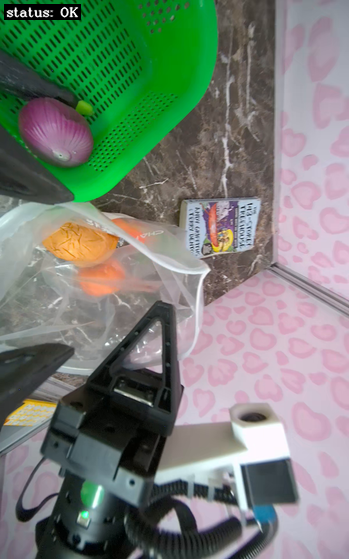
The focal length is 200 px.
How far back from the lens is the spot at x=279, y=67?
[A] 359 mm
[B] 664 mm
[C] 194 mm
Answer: [A] 359 mm
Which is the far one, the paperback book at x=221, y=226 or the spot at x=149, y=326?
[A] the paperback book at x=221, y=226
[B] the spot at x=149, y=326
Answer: [A] the paperback book at x=221, y=226
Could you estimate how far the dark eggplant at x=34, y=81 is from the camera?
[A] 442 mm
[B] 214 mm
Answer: [B] 214 mm
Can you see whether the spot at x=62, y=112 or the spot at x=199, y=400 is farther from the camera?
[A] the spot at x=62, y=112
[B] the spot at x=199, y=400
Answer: [B] the spot at x=199, y=400
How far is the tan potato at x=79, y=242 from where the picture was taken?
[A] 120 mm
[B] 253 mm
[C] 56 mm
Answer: [B] 253 mm
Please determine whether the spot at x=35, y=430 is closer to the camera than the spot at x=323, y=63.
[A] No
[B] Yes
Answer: [A] No
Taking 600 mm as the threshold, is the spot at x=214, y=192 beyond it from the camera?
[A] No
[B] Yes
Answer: [A] No
